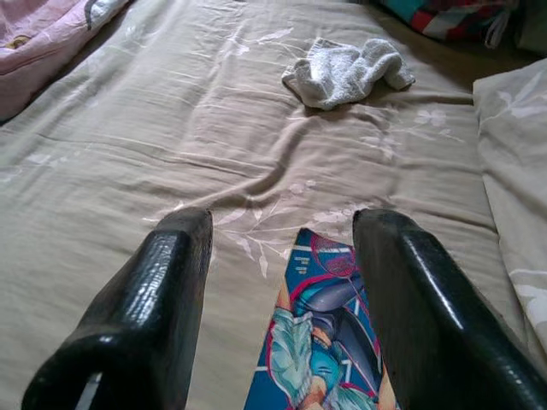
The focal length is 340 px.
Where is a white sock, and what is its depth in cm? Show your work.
Pixel: (346, 72)
Endpoints: (285, 86), (399, 53)
Size in pixels = √((399 − 285)² + (86 − 53)²) = 119 px
Real size ≈ 18.1 cm
Depth = focal length × real size / size in pixels = 340 × 18.1 / 119 = 51.7 cm
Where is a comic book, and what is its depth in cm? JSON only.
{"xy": [329, 360], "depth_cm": 28.3}
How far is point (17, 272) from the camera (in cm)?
35.4
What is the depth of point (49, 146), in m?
0.465
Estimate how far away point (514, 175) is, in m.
0.365
